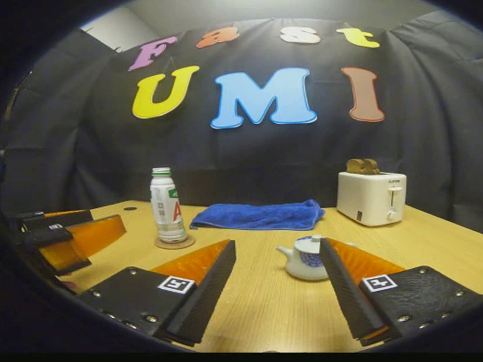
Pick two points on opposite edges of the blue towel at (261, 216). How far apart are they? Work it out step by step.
Real size ~ 34.4 cm
Endpoints: (193, 220), (323, 214)
Size in the image = sqrt((323 - 193)**2 + (220 - 214)**2) = 130 px
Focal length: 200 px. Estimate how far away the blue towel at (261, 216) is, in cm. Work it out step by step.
Distance = focal length * real size / size in the image = 200 * 34.4 / 130 = 52.9 cm
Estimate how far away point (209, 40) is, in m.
0.670
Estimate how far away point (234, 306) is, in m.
0.187
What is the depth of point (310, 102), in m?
0.596
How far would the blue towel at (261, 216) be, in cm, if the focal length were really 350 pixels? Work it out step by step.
Distance = focal length * real size / size in the image = 350 * 34.4 / 130 = 92.6 cm
